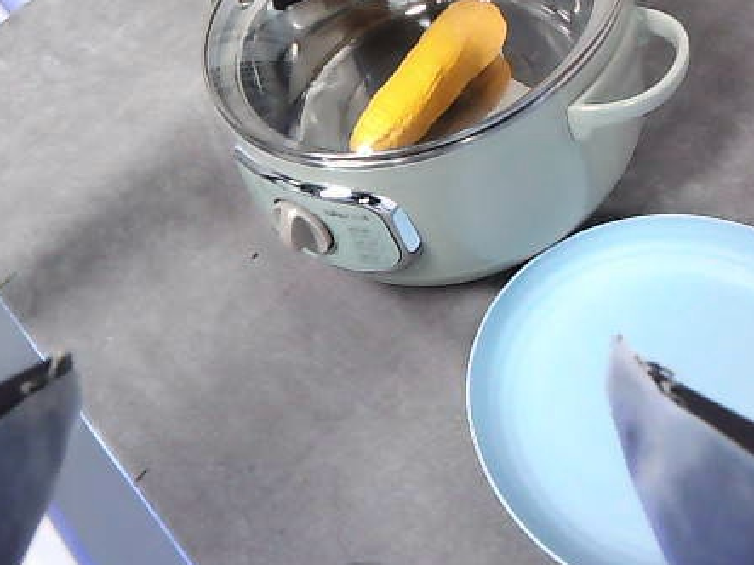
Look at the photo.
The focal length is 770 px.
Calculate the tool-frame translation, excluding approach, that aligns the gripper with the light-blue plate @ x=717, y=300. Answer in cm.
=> It's 19.5 centimetres to the right and 11.2 centimetres down in the gripper's frame.
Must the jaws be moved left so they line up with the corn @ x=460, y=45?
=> No
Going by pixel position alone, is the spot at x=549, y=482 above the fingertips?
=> No.
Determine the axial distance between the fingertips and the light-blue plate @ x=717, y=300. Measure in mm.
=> Approx. 250 millimetres.
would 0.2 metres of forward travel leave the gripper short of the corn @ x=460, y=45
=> Yes
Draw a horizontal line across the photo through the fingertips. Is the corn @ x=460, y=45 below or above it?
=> The corn @ x=460, y=45 appears above the fingertips in the photo.
